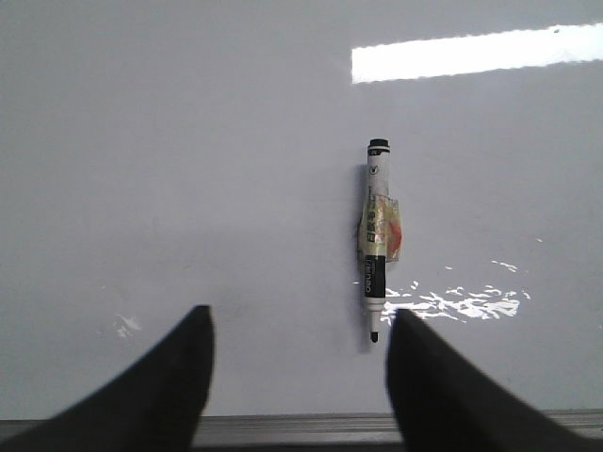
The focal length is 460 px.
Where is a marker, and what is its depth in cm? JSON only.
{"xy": [378, 165], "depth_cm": 31.3}
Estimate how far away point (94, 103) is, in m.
0.357
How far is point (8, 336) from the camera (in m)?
0.333
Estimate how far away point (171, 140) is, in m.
0.351
